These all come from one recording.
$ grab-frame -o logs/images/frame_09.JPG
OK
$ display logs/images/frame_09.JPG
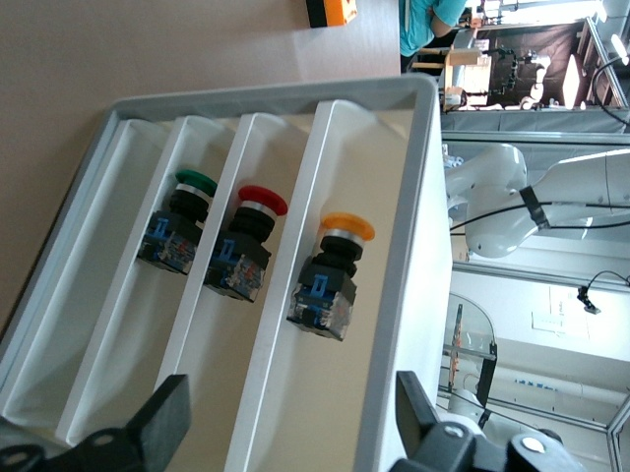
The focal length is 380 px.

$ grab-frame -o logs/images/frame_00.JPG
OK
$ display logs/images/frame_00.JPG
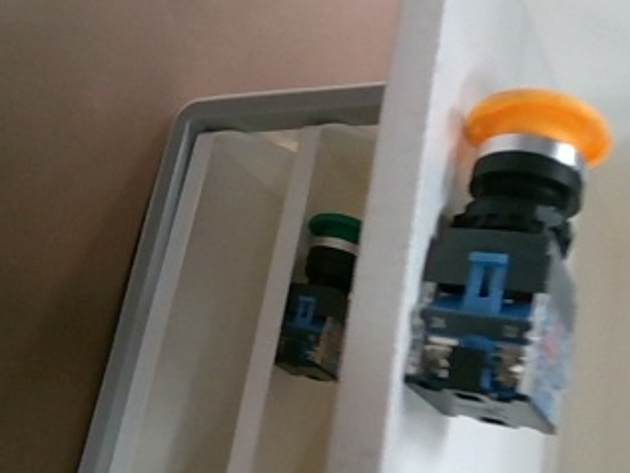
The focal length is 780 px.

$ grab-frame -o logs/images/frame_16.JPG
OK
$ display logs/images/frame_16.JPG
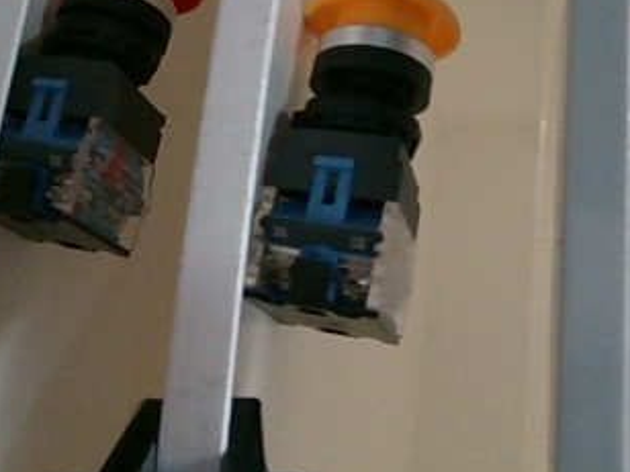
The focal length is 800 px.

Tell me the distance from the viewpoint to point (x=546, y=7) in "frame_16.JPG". 153 mm
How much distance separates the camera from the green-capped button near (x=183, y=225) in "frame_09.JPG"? 286 mm
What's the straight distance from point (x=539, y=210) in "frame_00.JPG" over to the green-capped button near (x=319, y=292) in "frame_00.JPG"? 186 mm
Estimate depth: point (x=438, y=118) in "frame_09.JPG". 238 mm
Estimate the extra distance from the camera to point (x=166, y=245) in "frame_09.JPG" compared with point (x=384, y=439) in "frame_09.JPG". 105 mm
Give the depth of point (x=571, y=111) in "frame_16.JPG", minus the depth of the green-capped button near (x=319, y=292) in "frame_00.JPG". -231 mm
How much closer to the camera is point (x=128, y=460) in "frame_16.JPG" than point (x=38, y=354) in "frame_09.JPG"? 151 mm
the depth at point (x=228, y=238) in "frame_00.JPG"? 421 mm
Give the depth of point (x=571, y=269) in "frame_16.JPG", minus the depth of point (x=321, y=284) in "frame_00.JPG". -244 mm
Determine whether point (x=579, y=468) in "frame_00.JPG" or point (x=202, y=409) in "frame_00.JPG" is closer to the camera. point (x=579, y=468) in "frame_00.JPG"
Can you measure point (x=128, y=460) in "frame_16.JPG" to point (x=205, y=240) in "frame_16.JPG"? 41 mm
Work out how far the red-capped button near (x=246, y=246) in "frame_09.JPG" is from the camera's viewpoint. 253 mm
